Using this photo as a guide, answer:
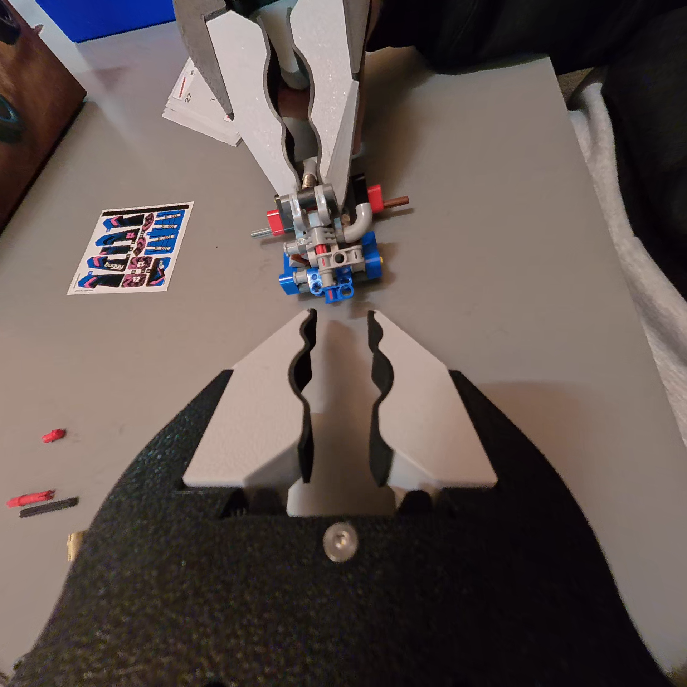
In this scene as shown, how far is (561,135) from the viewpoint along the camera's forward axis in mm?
188

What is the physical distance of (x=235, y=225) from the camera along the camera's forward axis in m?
0.210

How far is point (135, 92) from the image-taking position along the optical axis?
297 mm

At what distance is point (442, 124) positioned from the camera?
210 mm

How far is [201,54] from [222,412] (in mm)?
171

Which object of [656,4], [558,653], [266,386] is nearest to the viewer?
[558,653]

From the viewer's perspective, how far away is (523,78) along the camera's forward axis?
21.1cm

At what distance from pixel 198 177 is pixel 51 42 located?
39.0 centimetres

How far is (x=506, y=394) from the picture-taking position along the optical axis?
0.464 feet

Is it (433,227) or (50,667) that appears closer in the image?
(50,667)

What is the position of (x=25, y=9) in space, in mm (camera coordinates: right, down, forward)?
(-474, -498, 430)

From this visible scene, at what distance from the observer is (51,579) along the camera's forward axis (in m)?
0.147

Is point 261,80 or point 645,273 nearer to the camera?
point 261,80

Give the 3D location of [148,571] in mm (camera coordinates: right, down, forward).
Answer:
(-32, 38, 48)

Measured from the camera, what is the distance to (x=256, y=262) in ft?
0.644

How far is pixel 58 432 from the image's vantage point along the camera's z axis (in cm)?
17.2

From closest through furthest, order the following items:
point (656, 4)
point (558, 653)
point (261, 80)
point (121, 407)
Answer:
point (558, 653)
point (261, 80)
point (121, 407)
point (656, 4)

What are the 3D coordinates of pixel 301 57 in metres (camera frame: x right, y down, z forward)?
(-0.019, -0.133, 0.134)

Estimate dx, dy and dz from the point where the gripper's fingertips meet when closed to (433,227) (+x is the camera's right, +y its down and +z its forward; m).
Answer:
(0.056, -0.059, 0.029)

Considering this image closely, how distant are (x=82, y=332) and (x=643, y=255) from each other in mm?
383

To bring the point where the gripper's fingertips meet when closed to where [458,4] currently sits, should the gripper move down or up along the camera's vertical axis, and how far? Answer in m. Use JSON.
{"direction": "up", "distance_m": 0.209}

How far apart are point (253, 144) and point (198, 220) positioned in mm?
98

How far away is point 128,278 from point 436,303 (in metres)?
0.216

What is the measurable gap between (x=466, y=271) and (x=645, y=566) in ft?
0.481

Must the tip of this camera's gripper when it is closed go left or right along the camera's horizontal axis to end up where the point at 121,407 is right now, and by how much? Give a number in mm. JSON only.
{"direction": "left", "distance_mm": 134}

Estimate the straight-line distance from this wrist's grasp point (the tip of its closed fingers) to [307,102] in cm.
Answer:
14.5

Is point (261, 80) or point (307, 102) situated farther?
point (307, 102)
